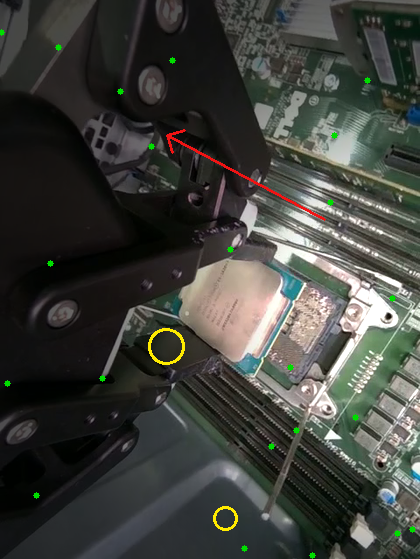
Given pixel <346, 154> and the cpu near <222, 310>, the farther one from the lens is pixel <346, 154>.
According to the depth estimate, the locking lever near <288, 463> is 0.136 m from the camera.
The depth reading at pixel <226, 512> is 0.179 m.
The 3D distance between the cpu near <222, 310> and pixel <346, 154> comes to 0.104 m.
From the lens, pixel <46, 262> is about 0.061 m away.
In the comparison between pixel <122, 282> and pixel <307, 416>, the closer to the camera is pixel <122, 282>.
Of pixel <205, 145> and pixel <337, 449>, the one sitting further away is pixel <337, 449>.
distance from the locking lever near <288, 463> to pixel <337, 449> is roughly 0.051 m
